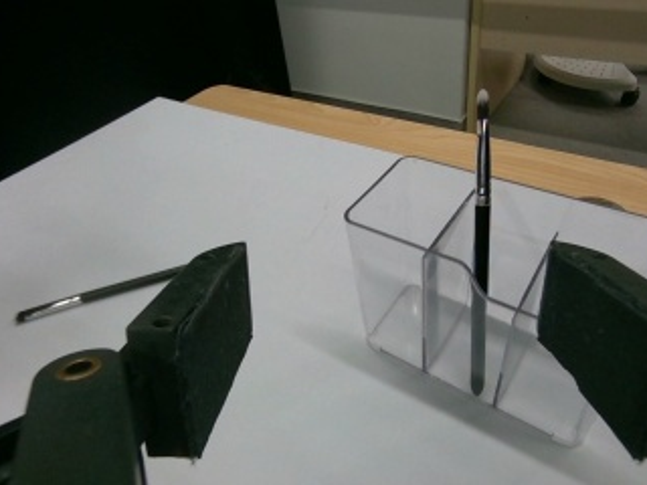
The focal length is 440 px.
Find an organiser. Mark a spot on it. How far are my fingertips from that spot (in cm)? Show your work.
Where the fingertips would meet: at (391, 267), depth ≈ 11.2 cm
Organiser: at (409, 217), depth ≈ 24.7 cm
Ahead = object depth - fingertip depth = 24.7 - 11.2 = 13.5 cm
Right of the fingertips ≈ 2.1 cm
Down from the fingertips ≈ -2.0 cm
Total distance = √(ahead² + right² + down²) = √(13.5² + 2.1² + (-2.0)²) = 13.8 cm
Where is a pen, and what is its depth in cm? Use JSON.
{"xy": [69, 302], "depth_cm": 31.9}
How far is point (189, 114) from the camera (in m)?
0.543
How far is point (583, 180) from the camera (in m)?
0.393
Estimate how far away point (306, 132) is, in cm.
51.7
